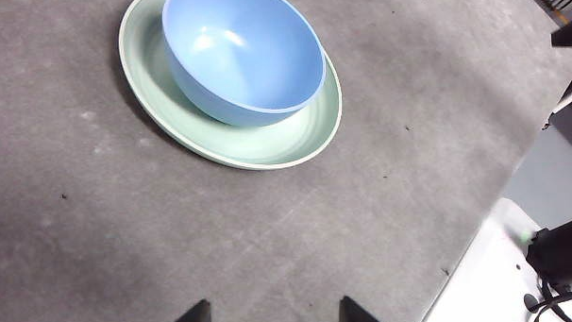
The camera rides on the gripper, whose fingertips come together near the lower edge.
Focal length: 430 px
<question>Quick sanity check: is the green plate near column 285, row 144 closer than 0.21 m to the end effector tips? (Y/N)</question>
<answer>N</answer>
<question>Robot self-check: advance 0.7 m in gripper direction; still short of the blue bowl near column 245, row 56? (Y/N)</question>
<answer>N</answer>
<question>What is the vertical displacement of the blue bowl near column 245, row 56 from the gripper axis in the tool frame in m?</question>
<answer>0.064 m up</answer>
